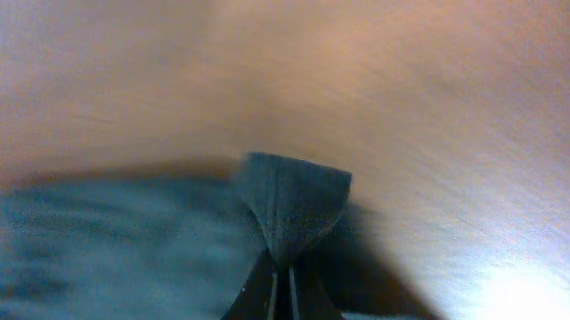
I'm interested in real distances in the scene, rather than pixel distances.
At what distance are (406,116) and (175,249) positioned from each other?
13.6 centimetres

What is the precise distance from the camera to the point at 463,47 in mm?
114

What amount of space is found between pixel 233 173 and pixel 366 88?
0.244 feet

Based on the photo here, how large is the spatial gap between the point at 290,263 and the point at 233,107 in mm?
87

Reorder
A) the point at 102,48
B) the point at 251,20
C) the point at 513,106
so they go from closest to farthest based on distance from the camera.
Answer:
the point at 513,106, the point at 251,20, the point at 102,48

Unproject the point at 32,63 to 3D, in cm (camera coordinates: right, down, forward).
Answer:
(-15.4, -5.9, 17.7)

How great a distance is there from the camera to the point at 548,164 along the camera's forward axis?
0.110 meters

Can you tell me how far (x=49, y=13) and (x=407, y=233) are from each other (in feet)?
0.756

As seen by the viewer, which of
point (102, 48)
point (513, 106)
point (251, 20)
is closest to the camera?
point (513, 106)

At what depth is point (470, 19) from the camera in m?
0.113

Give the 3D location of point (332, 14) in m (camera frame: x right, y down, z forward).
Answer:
(0.022, -0.064, 0.127)

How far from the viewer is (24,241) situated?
18.9 centimetres

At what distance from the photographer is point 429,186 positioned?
0.398 feet

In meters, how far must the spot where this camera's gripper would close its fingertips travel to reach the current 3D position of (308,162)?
0.053

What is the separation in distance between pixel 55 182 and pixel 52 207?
0.016 metres

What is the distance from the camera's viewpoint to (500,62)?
0.111 metres

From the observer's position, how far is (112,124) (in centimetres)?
16.4

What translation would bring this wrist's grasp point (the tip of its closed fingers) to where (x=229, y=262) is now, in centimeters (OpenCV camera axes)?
(-2.7, 1.9, 5.5)

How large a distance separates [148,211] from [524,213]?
177 mm

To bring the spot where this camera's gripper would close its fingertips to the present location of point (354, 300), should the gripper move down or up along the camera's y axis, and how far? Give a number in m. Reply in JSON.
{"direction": "down", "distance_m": 0.031}

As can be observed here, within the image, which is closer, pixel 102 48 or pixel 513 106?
pixel 513 106

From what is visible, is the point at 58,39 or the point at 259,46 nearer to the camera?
the point at 259,46

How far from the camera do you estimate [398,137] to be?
4.85 inches

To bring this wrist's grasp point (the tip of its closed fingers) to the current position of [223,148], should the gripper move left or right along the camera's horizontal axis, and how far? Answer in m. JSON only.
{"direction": "left", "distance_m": 0.029}

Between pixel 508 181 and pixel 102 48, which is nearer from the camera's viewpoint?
pixel 508 181

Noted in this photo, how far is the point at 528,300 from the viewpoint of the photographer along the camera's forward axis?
114mm

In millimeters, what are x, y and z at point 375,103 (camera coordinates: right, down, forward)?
(40, -24, 125)
